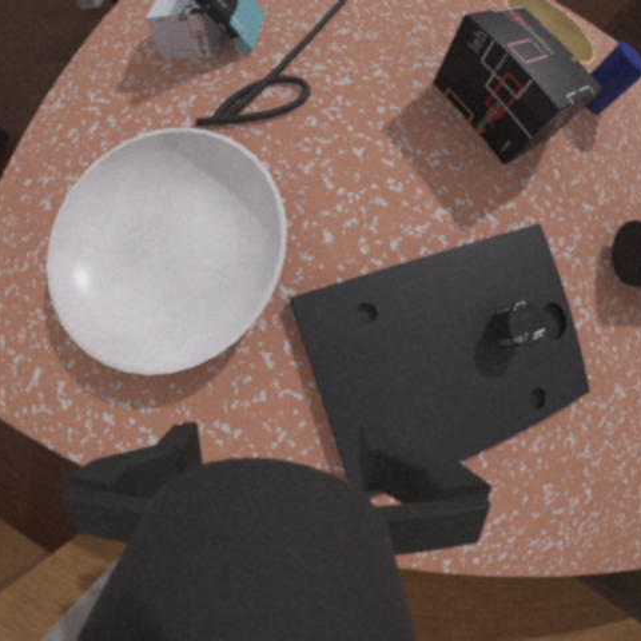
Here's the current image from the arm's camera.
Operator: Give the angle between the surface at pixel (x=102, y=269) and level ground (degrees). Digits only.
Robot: 22
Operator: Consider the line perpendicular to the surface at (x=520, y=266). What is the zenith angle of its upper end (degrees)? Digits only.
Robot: 0
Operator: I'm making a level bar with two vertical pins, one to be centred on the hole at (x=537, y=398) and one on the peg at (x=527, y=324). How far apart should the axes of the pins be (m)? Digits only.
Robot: 0.054
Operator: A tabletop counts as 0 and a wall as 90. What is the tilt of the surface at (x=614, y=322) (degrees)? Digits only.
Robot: 0
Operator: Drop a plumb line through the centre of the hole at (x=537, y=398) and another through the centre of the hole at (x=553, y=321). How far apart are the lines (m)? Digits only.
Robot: 0.055
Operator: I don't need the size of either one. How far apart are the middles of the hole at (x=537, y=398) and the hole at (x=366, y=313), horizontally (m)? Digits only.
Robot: 0.134
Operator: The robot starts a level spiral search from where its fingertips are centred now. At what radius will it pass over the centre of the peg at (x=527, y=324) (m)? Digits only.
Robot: 0.153
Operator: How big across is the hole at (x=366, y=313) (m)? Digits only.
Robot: 0.013
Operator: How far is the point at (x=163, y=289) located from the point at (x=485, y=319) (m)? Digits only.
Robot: 0.204
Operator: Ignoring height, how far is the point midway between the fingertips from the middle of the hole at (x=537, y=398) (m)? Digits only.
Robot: 0.169
